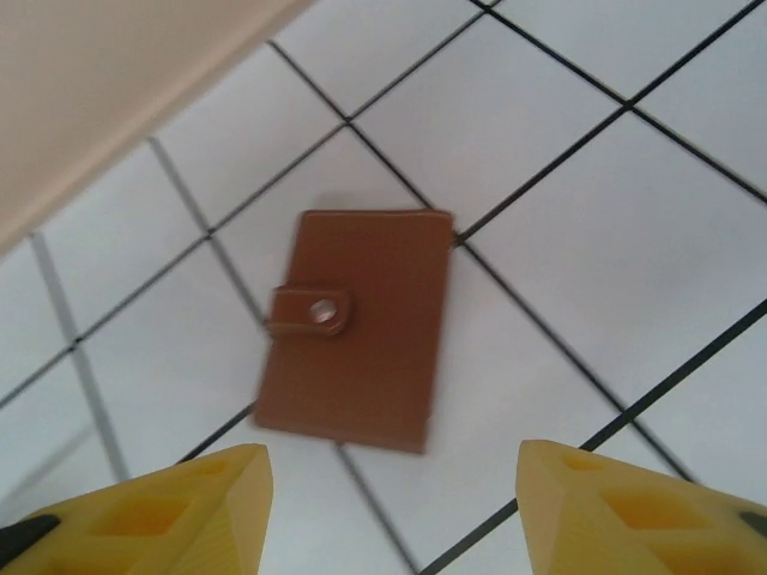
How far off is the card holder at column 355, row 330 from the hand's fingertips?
Around 11.2 centimetres.

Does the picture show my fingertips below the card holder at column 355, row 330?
Yes.

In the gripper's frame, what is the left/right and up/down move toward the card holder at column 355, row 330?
Left 1.4 centimetres / down 3.2 centimetres.

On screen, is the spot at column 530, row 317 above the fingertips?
Yes.

